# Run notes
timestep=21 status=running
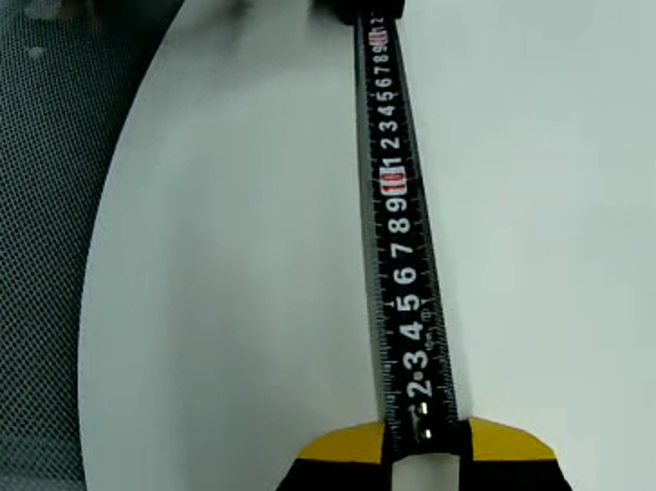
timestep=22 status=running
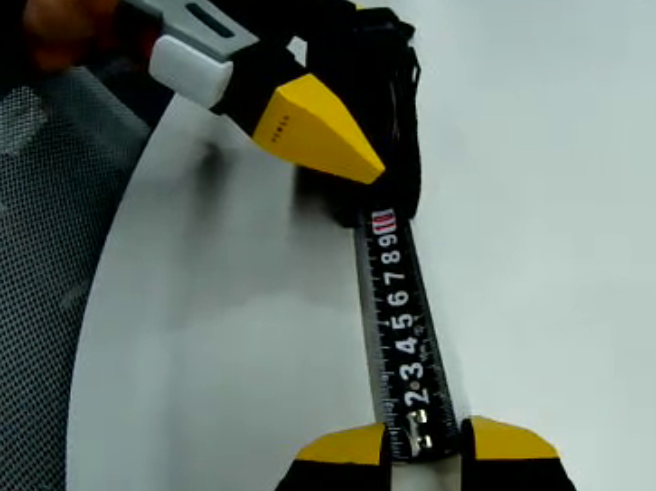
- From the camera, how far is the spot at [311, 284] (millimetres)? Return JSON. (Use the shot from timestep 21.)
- {"value_mm": 149}
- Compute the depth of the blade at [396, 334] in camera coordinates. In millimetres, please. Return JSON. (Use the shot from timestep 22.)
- {"value_mm": 123}
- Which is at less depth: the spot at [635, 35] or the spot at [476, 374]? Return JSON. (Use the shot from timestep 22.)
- {"value": "spot at [476, 374]"}
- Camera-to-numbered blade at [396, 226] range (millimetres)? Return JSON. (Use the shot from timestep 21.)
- {"value_mm": 136}
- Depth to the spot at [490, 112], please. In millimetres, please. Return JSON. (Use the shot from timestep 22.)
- {"value_mm": 200}
